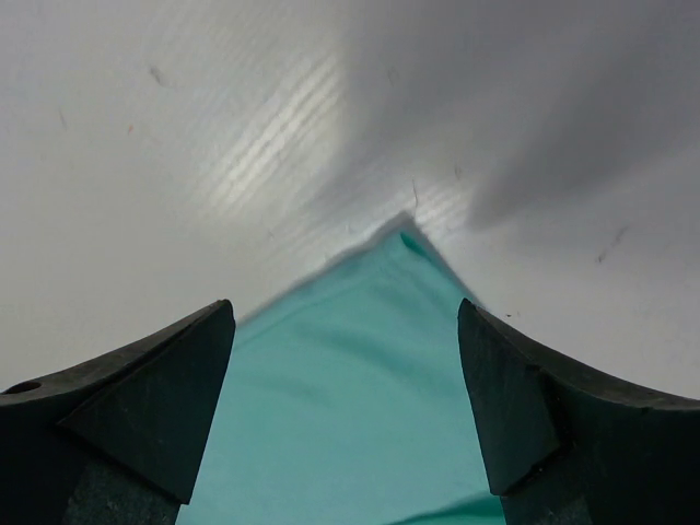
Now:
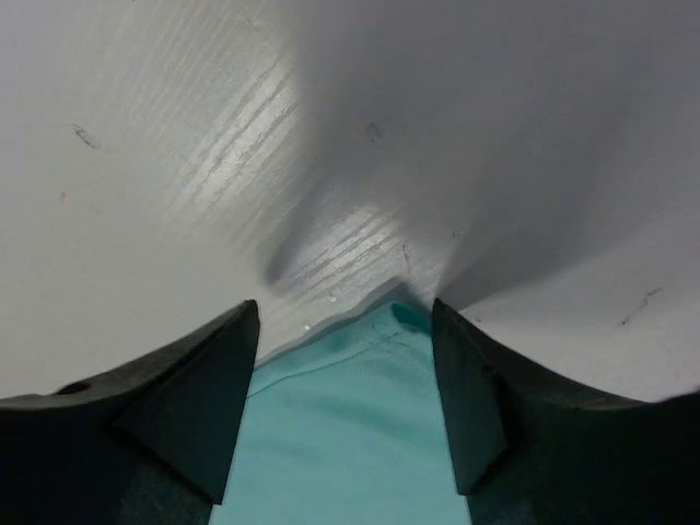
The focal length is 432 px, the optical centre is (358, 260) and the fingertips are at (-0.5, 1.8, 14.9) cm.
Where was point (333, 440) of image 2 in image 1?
[338, 376]
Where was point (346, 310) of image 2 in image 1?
[360, 241]
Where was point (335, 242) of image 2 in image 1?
[354, 176]
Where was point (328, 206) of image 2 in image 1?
[349, 143]
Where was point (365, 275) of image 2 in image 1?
[379, 207]
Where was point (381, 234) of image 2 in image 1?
[393, 170]
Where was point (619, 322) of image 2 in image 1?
[596, 258]
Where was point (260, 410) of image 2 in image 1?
[272, 345]
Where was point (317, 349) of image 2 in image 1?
[332, 280]
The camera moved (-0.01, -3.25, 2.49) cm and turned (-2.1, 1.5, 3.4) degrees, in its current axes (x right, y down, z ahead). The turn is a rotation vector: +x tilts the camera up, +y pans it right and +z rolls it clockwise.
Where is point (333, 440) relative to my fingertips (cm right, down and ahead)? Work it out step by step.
In image 1: (338, 376)
Lens distortion: small
Corrected for the turn = (338, 376) rotated by (2.1, -1.5, -3.4) degrees = (333, 361)
Disparity in y = 361 - 440 = -79 px
Pixels from centre = 361 - 260 = 101 px
Depth = (focal length × move down - pixels from centre × move ahead) / disparity = (432 × (-3.25) - 101 × 2.49) / (-79) = (-1404 - 251.49) / (-79) = -1655.49 / (-79) = 21.0 cm
Right of the camera = (x - centre x) × depth / focal length = (333 - 358) × 21.0 / 432 = -1.2 cm
Down from the camera = (y - centre y) × depth / focal length = (440 - 260) × 21.0 / 432 = 8.8 cm
Offset = (right, down, depth) - fingertips = (-1.2, 8.8, 21.0) - (-0.5, 1.8, 14.9) = (-0.7, 7.0, 6.1) cm
Between the fingers? no
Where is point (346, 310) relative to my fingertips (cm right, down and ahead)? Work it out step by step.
In image 1: (360, 241)
Lens distortion: small
Corrected for the turn = (360, 241) rotated by (2.1, -1.5, -3.4) degrees = (347, 225)
Disparity in y = 225 - 310 = -85 px
Pixels from centre = 225 - 260 = -35 px
Depth = (focal length × move down - pixels from centre × move ahead) / disparity = (432 × (-3.25) - (-35) × 2.49) / (-85) = (-1404 - (-87.15)) / (-85) = -1316.85 / (-85) = 15.5 cm
Right of the camera = (x - centre x) × depth / focal length = (346 - 358) × 15.5 / 432 = -0.4 cm
Down from the camera = (y - centre y) × depth / focal length = (310 - 260) × 15.5 / 432 = 1.8 cm
Offset = (right, down, depth) - fingertips = (-0.4, 1.8, 15.5) - (-0.5, 1.8, 14.9) = (0.1, 0.0, 0.6) cm
Between the fingers? yes
